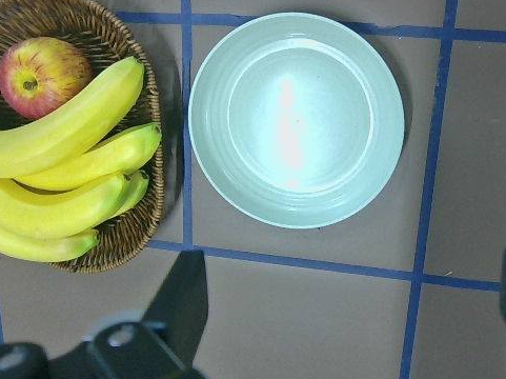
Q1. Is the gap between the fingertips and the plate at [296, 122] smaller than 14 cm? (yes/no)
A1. no

